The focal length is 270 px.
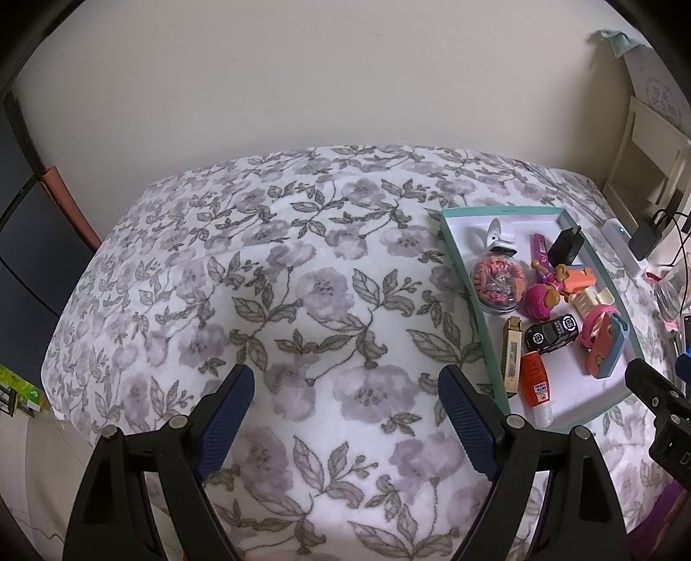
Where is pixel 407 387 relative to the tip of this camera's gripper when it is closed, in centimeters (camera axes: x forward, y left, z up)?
(10.5, -5.9, -5.1)

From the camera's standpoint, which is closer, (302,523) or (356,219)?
(302,523)

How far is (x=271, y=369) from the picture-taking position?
10.35 inches

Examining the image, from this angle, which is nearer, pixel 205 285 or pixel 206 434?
pixel 206 434

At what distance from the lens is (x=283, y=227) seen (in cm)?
38.5

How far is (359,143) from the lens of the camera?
519 mm

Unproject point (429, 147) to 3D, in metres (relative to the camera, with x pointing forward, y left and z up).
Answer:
(0.476, -0.180, 0.314)

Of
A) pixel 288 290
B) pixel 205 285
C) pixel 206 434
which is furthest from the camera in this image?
pixel 205 285

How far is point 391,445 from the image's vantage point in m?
0.207

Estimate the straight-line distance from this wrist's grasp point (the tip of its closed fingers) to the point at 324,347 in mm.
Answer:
142

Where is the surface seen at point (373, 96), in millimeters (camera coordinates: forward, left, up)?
(429, -59, 409)

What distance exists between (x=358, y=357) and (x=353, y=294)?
0.075 m

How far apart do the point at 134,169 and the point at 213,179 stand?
18.18 inches

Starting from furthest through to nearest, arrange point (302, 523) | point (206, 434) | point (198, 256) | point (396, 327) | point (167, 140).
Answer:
1. point (167, 140)
2. point (198, 256)
3. point (396, 327)
4. point (302, 523)
5. point (206, 434)

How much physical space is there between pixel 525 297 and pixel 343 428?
0.232 meters

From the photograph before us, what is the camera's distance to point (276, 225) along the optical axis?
39.1 centimetres

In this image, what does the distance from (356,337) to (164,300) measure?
0.977 ft

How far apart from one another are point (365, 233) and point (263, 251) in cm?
14.5

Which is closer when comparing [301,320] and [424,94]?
[301,320]

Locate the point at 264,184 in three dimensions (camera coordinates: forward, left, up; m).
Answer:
(0.472, 0.158, 0.221)

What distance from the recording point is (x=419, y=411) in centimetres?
22.1

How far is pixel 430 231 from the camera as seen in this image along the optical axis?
0.341m

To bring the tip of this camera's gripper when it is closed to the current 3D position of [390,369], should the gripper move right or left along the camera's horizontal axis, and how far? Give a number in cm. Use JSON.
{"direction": "right", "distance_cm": 4.5}

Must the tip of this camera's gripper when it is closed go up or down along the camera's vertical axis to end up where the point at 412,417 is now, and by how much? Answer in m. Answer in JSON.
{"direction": "down", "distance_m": 0.075}

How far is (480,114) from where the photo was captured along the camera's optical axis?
0.404 meters

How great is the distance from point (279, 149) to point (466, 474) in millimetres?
698

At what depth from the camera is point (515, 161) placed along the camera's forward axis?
430 millimetres
